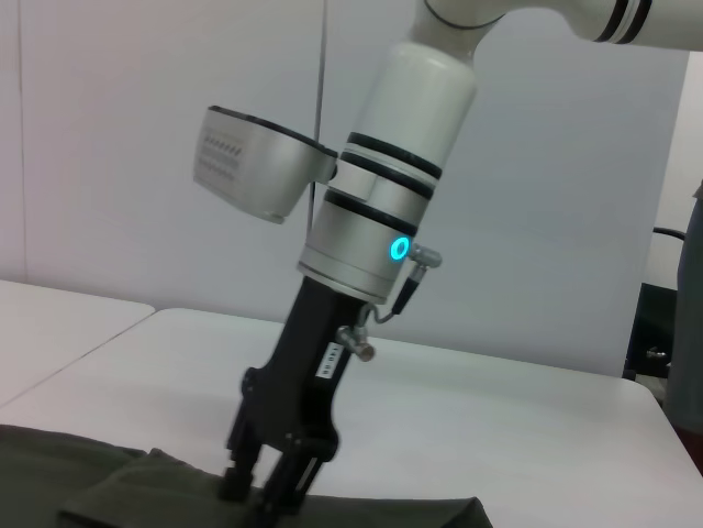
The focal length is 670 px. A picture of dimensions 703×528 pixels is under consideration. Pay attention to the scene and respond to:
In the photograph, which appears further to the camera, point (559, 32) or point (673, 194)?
point (673, 194)

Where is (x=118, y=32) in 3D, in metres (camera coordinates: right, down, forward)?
(-0.262, -0.273, 0.782)

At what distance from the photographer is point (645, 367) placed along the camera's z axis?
2.08m

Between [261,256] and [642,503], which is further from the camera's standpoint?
[261,256]

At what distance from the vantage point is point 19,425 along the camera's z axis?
54.3 centimetres

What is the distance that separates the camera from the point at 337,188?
374mm

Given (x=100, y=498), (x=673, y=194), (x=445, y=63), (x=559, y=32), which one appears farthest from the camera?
(x=673, y=194)

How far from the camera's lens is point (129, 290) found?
86.6 centimetres

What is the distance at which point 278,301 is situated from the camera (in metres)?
0.84

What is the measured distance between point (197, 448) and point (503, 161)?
452 millimetres

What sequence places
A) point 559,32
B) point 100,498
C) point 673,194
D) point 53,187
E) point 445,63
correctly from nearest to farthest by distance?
point 445,63 < point 100,498 < point 559,32 < point 53,187 < point 673,194

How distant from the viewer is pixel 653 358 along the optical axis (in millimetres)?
2054

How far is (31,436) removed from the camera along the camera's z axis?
1.690 ft

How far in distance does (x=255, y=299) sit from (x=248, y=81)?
26.3 cm

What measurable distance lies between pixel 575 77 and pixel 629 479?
1.352ft

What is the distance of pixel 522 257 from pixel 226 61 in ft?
1.34

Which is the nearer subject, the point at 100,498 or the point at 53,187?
the point at 100,498

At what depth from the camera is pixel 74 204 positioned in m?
0.85

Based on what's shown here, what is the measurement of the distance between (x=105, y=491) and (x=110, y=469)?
0.96 inches

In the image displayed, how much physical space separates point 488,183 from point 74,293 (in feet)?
1.77

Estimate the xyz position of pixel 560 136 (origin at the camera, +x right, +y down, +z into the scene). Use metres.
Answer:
(0.237, -0.143, 0.738)

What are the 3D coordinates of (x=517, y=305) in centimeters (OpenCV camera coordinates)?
(20.4, 4.4, 78.9)

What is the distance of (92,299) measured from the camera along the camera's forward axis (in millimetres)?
854
